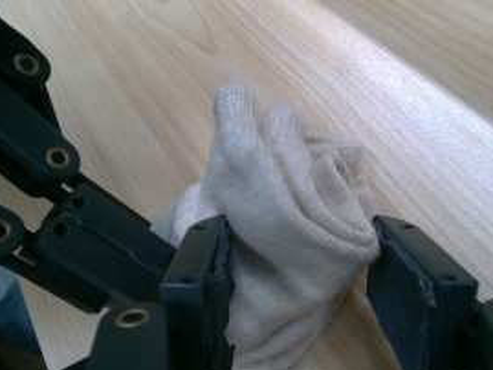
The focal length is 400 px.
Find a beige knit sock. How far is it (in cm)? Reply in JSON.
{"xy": [283, 184], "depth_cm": 7.9}
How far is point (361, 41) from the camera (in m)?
0.147
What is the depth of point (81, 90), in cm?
19.3
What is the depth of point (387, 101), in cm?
13.4
